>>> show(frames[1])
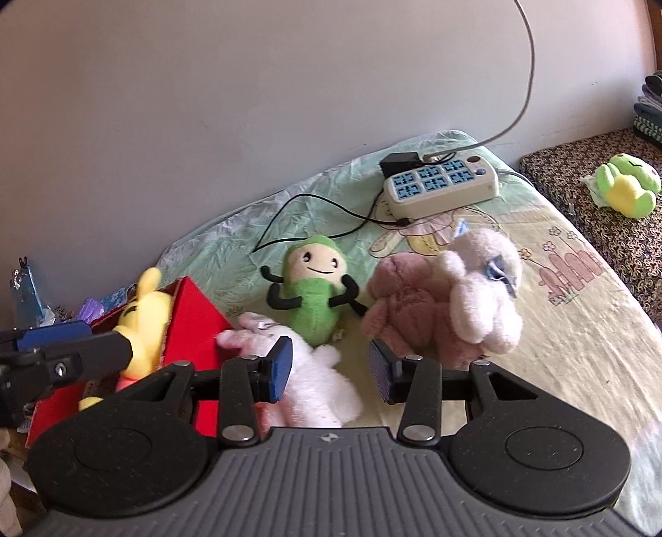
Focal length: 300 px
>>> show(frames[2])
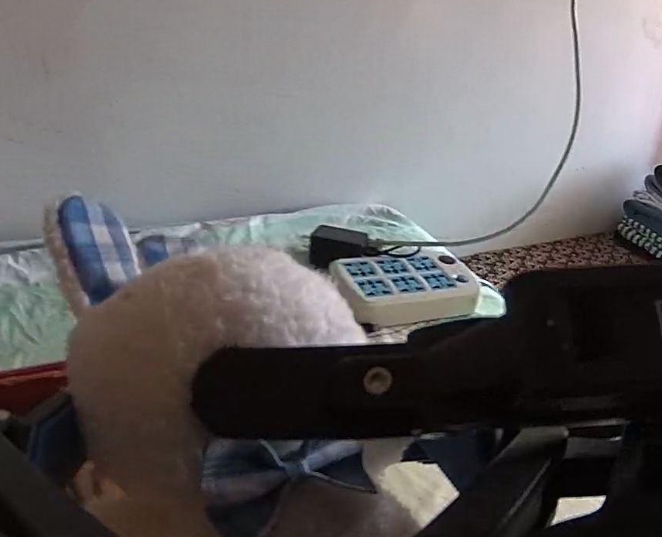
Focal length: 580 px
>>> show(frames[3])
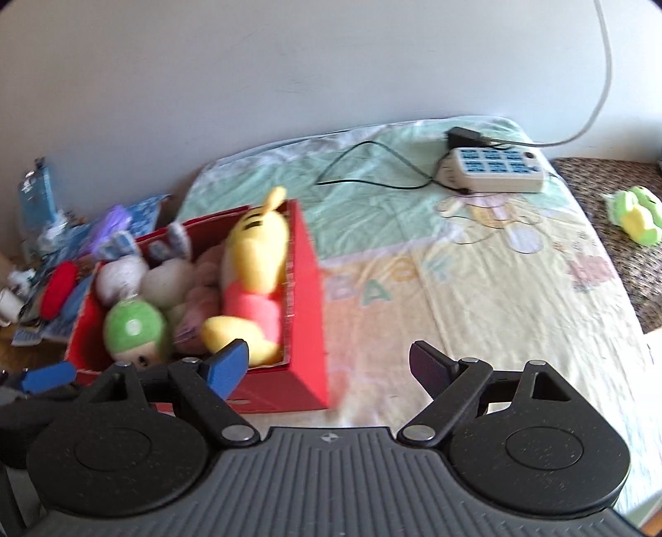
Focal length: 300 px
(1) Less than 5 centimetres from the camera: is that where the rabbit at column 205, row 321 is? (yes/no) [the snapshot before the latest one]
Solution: no
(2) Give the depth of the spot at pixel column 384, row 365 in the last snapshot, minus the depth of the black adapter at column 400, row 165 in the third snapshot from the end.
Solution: -16.3 centimetres
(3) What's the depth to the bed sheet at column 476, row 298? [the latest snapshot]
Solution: 34.7 centimetres
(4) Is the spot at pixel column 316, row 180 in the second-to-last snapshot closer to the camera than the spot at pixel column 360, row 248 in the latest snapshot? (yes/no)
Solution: no
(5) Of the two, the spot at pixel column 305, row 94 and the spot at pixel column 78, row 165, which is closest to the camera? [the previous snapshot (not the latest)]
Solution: the spot at pixel column 78, row 165
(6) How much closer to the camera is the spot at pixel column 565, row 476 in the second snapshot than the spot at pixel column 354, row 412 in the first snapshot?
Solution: 15.9 centimetres
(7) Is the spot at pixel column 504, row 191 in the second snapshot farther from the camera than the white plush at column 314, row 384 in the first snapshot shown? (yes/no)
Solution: yes
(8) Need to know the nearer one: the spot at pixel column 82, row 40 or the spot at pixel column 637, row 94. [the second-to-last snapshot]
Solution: the spot at pixel column 82, row 40
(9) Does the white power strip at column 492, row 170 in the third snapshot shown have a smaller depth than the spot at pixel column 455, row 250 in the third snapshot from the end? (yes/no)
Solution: no
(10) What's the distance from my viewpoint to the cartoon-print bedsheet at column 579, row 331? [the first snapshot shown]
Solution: 21.7 centimetres
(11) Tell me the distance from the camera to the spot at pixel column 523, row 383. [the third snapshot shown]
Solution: 7.0 centimetres
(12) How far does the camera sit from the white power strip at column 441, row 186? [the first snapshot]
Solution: 40.2 centimetres
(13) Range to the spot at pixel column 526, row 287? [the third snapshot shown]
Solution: 33.6 centimetres
